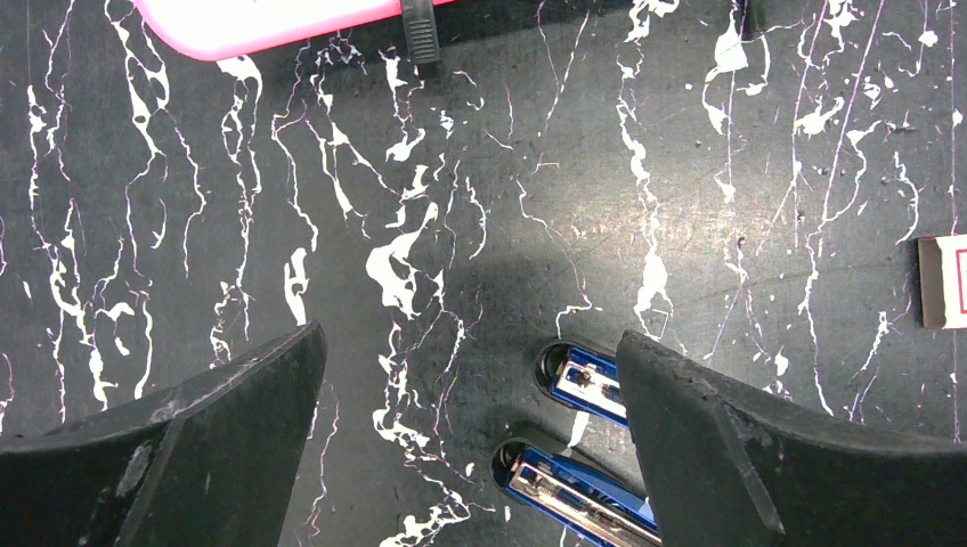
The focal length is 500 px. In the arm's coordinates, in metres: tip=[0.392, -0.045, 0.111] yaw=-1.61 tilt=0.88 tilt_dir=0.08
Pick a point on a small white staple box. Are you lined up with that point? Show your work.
Small white staple box: pixel (941, 250)
Spot straight below the gripper: (496, 313)
Gap right in the image ≈ 0.185 m
Gap up in the image ≈ 0.030 m
Image right, in the arm's axes = (cos(yaw), sin(yaw)) = (cos(-1.61), sin(-1.61)) = (-0.039, -0.999)
Image up, in the arm's axes = (-sin(yaw), cos(yaw)) = (0.999, -0.039)
Move = gap right × image right + gap up × image up = 0.185 × (-0.039, -0.999) + 0.030 × (0.999, -0.039) = (0.023, -0.186) m
Target = tip + move = (0.392, -0.045) + (0.023, -0.186) = (0.415, -0.231) m
Distance to move = √(0.023² + (-0.186)²) = 0.187 m
Lined up (within 0.02 m)? 0.187 ≥ 0.02, so no
